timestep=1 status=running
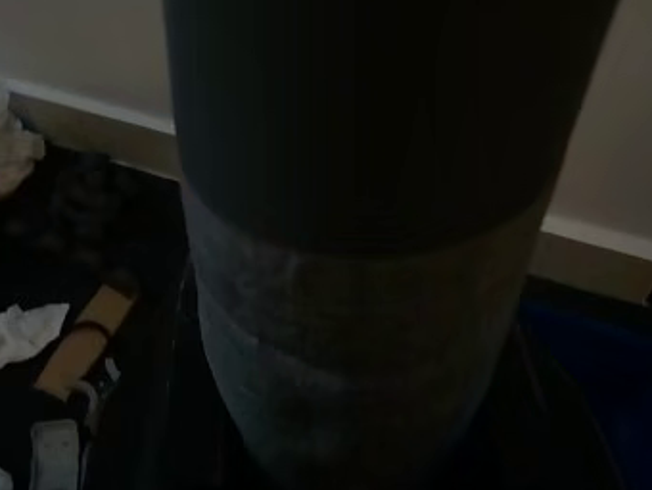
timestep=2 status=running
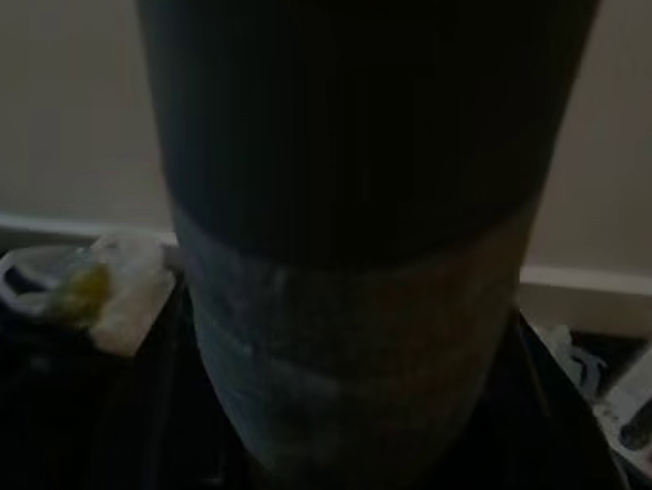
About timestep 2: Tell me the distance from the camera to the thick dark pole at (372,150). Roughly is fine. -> 5 centimetres
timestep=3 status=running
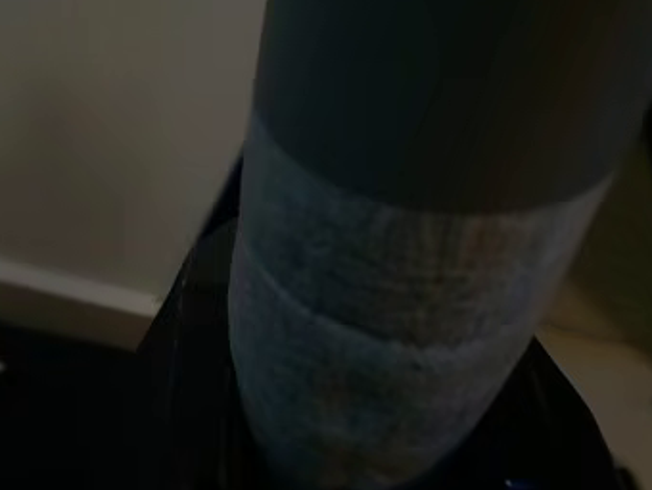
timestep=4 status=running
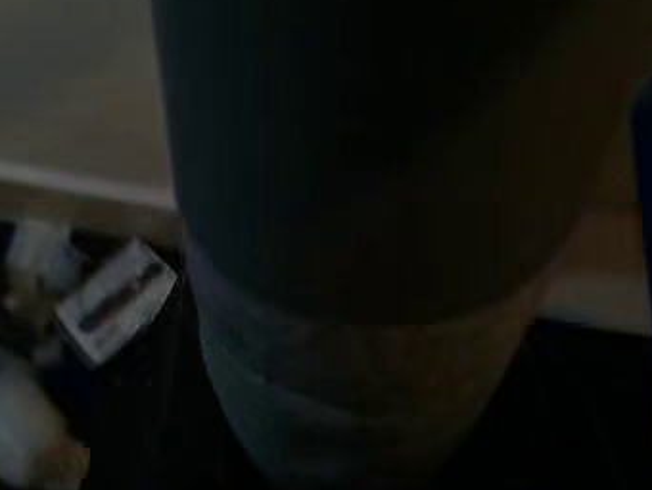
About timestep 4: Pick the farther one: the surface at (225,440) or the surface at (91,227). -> the surface at (91,227)
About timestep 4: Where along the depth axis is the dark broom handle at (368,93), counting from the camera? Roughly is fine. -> 4 centimetres
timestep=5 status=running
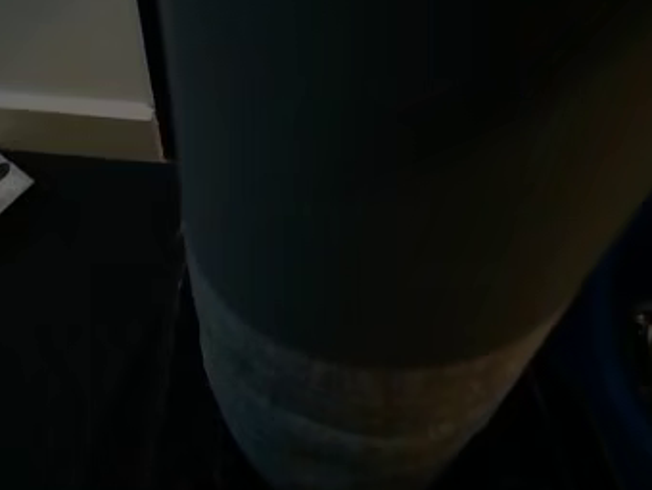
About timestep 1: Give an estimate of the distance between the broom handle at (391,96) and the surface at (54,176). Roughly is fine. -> 91 centimetres
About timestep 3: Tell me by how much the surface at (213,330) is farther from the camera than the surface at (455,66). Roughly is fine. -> 2 centimetres
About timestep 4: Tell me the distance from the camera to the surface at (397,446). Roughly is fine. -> 6 centimetres
